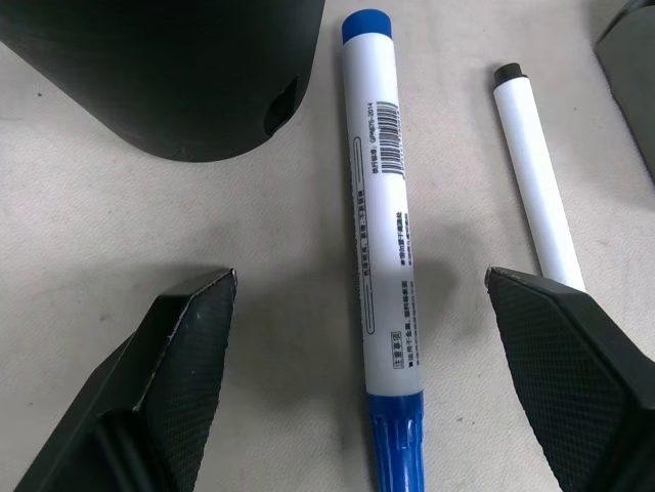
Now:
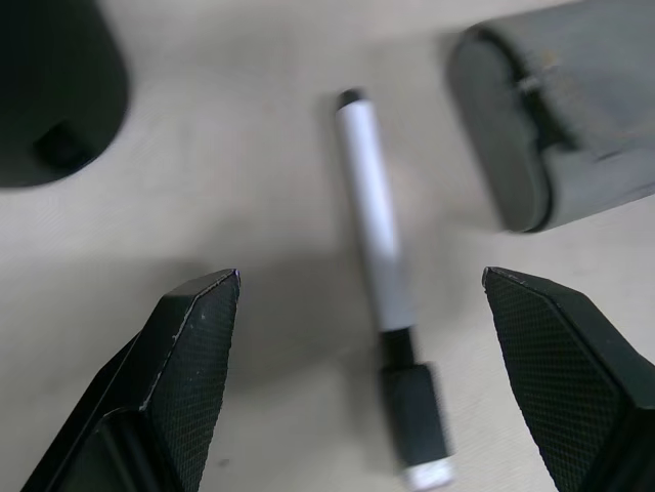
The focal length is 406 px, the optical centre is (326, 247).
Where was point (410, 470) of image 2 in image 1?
hidden
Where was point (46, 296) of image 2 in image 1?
hidden
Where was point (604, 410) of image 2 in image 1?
on the gripper
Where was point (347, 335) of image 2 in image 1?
hidden
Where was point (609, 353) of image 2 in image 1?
on the gripper
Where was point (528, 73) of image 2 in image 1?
out of view
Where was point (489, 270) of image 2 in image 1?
on the gripper
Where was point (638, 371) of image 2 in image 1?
on the gripper
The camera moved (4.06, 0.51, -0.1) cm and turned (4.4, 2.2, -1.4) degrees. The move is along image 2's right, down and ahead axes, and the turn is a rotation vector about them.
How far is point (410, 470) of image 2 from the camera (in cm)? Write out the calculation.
Same point in image 1: hidden, so can't triangulate
Depth: about 10.0 cm
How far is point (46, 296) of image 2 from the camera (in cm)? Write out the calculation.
Same point in image 1: hidden, so can't triangulate
Depth: about 10.2 cm
